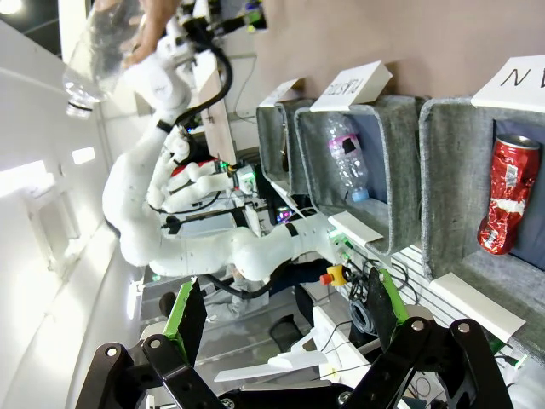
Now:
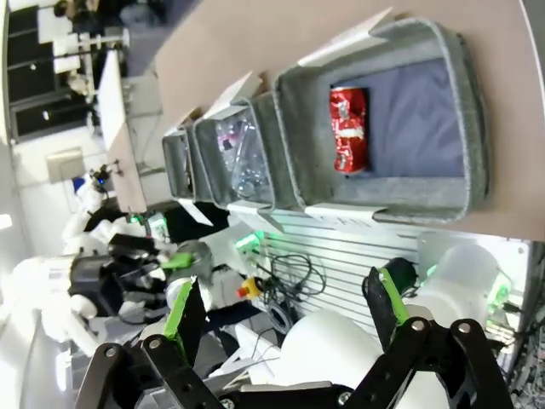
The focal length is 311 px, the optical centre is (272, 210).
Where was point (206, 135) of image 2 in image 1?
[311, 124]
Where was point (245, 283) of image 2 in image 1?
[331, 269]
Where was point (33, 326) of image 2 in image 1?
[108, 257]
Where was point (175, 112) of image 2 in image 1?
[275, 77]
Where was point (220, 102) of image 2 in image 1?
[335, 95]
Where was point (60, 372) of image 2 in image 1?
[130, 302]
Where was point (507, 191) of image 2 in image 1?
out of view
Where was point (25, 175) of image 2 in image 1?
[111, 107]
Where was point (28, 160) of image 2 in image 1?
[115, 93]
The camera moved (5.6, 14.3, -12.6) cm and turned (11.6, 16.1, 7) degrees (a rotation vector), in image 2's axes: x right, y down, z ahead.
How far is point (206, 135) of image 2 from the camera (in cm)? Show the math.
Same point in image 1: (311, 124)
Lens distortion: small
With the camera's turn undone = (311, 124) rotated by (-11.6, -16.1, -7) degrees = (216, 190)
Parallax in y = 190 − 135 = 55 px
Pixels from centre = 190 − 210 = -20 px
Depth = (focal length × move down − pixels from centre × move ahead) ÷ parallax = (311 × 14.3 − (-20) × (-12.6)) ÷ 55 = (4447.3 − 252) ÷ 55 = 4195.3 ÷ 55 = 76.3 cm
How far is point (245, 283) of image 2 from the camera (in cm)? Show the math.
Same point in image 1: (331, 269)
Lens distortion: small
With the camera's turn undone = (331, 269) rotated by (-11.6, -16.1, -7) degrees = (255, 334)
Parallax in y = 334 − 283 = 51 px
Pixels from centre = 334 − 210 = 124 px
Depth = (focal length × move down − pixels from centre × move ahead) ÷ parallax = (311 × 14.3 − 124 × (-12.6)) ÷ 51 = (4447.3 − (-1562.4)) ÷ 51 = 6009.7 ÷ 51 = 117.8 cm
